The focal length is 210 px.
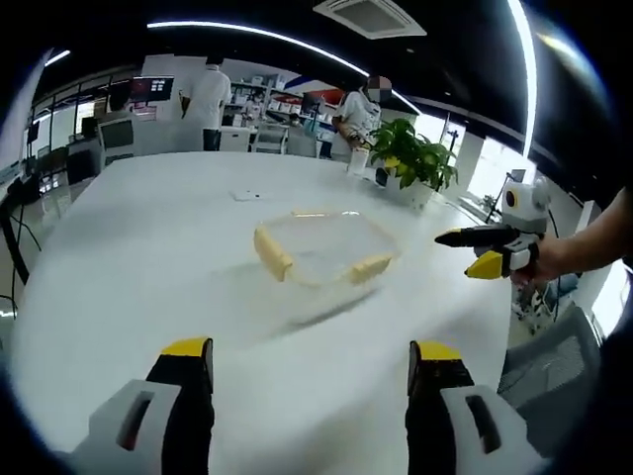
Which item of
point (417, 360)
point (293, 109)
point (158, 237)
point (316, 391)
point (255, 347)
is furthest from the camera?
point (293, 109)

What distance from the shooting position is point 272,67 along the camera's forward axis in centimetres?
415.1

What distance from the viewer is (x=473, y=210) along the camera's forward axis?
2.639 meters

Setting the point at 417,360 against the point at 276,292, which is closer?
the point at 417,360

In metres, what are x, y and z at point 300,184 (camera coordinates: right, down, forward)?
(-0.042, -0.190, 0.634)

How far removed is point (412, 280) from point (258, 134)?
3.056m

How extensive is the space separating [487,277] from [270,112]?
6.043 meters

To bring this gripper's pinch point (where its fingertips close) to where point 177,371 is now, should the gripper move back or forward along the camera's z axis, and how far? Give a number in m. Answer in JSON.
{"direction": "back", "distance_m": 0.061}

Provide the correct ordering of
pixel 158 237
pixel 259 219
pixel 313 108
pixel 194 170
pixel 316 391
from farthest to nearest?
1. pixel 313 108
2. pixel 194 170
3. pixel 259 219
4. pixel 158 237
5. pixel 316 391

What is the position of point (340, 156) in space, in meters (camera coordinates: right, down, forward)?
(0.224, -0.730, 1.611)

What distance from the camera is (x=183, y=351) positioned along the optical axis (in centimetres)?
7.7

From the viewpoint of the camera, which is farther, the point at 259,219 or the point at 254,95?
the point at 254,95

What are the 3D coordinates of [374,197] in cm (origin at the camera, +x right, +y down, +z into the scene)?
(22.3, -17.6, 73.4)

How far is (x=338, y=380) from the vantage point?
0.164m

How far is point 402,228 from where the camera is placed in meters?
0.535

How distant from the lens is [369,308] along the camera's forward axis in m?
0.255

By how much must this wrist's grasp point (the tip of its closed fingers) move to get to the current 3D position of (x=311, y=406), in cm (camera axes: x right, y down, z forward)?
(0.0, 8.4, 1.3)

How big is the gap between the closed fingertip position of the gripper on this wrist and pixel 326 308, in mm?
119

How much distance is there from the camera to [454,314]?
0.278 m

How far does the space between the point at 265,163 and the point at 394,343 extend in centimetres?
78.2

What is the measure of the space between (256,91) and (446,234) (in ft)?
20.050

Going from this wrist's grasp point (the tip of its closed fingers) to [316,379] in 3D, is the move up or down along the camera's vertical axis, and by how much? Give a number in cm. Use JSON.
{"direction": "down", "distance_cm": 7.0}

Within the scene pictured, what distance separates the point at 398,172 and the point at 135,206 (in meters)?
0.780

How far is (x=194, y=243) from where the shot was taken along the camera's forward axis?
27.5 centimetres

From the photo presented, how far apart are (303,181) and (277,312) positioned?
52.9 centimetres

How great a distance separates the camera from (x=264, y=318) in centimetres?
20.6

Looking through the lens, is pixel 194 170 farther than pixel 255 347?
Yes
